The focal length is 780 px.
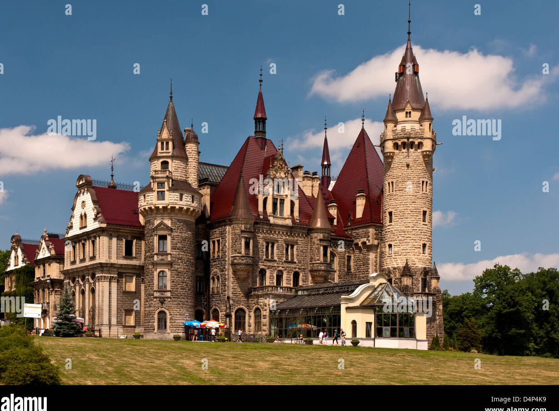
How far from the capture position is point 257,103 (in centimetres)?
7734

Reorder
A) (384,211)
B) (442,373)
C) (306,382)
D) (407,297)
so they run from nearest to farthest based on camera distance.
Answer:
(306,382) < (442,373) < (407,297) < (384,211)

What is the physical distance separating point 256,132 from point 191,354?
3750 centimetres

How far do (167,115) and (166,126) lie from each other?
1289 mm

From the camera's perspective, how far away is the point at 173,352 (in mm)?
42551

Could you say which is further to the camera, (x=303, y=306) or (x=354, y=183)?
(x=354, y=183)

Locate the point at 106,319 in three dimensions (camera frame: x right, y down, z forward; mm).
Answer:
(-14968, 9887, 66851)

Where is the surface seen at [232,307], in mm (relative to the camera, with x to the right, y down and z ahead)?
(-4055, 8862, 67500)

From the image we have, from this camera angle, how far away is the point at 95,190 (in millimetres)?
71815

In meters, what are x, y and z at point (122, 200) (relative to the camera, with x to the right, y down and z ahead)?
(-14.64, -0.47, 72.46)

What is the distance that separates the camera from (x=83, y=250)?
7179 centimetres

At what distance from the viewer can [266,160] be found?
7345cm

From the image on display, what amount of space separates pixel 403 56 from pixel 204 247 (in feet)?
85.6

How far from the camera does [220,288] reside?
225ft

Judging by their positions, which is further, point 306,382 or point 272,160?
point 272,160

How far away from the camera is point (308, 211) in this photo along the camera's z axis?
7465cm

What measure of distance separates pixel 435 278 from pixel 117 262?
28.2 meters

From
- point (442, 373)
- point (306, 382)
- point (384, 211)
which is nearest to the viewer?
point (306, 382)

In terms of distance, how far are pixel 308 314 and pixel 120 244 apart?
18.8 meters

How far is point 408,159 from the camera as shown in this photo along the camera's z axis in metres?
70.0

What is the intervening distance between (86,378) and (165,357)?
29.9ft

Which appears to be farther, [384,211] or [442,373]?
[384,211]

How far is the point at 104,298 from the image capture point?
221ft
